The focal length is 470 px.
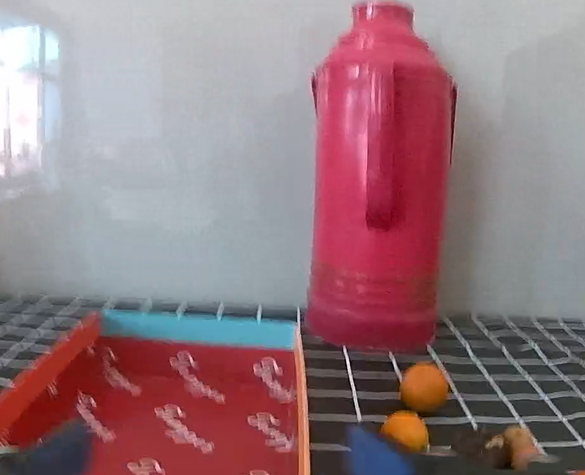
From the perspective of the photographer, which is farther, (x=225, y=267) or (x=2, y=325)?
(x=225, y=267)

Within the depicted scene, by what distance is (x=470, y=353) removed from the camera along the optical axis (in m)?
0.468

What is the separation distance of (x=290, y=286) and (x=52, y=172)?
1.166ft

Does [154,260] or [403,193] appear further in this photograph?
[154,260]

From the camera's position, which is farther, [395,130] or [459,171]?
[459,171]

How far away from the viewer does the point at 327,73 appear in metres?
0.458

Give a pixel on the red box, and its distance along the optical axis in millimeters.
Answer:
(170, 424), 304 millimeters

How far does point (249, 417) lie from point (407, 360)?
18.8 centimetres

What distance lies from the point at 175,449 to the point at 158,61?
1.568 feet

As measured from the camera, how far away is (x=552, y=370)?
43.0 centimetres

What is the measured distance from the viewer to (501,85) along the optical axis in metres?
0.573

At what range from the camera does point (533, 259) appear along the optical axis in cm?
60.2

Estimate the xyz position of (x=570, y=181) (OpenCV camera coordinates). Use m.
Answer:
(0.398, -0.094, 0.589)

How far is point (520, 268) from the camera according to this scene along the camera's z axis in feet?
1.978

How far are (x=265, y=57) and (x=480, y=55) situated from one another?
28.3cm

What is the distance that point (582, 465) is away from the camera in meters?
0.270

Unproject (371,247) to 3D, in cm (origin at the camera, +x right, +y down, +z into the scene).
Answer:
(7.6, 0.9, 45.3)

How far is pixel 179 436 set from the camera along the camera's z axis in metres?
0.291
